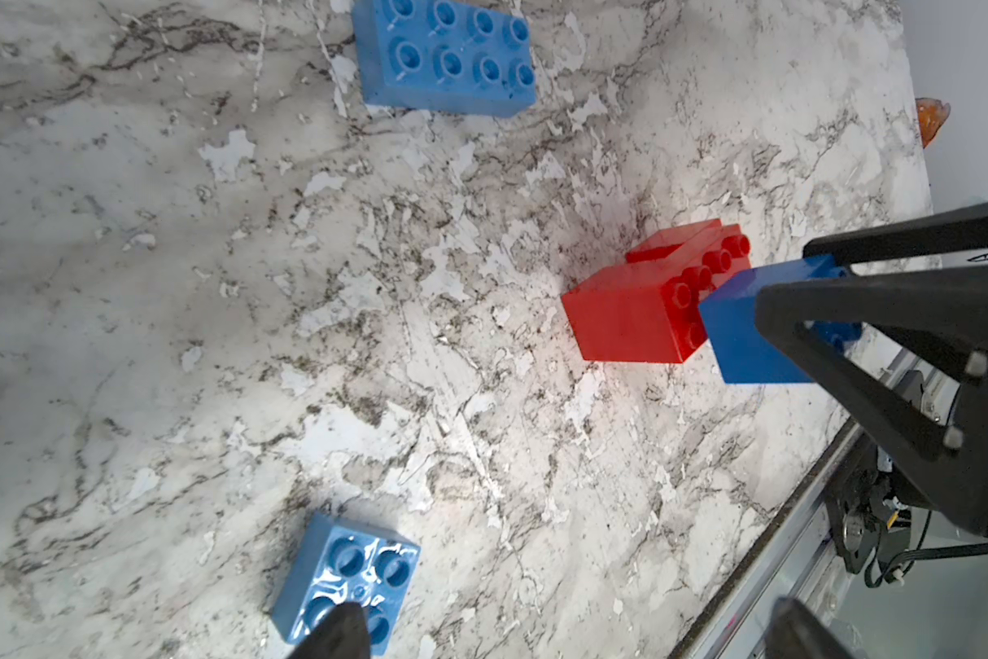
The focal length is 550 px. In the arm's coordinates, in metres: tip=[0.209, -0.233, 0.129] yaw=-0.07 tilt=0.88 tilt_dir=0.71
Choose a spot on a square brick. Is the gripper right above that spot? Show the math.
Square brick: pixel (347, 573)
Spot straight below the gripper: (329, 501)
Gap right in the image ≈ 0.000 m
Gap up in the image ≈ -0.016 m
Image right, in the arm's axes = (cos(yaw), sin(yaw)) = (cos(-0.07), sin(-0.07)) = (0.998, -0.070)
Image up, in the arm's axes = (-sin(yaw), cos(yaw)) = (0.070, 0.998)
Move = gap right × image right + gap up × image up = 0.000 × (0.998, -0.070) + (-0.016) × (0.070, 0.998) = (-0.001, -0.016) m
Goal = tip + move = (0.209, -0.233) + (-0.001, -0.016) = (0.208, -0.249) m
Distance to move = √((-0.001)² + (-0.016)²) = 0.016 m
Lined up (within 0.02 m)? 0.016 < 0.02, so yes
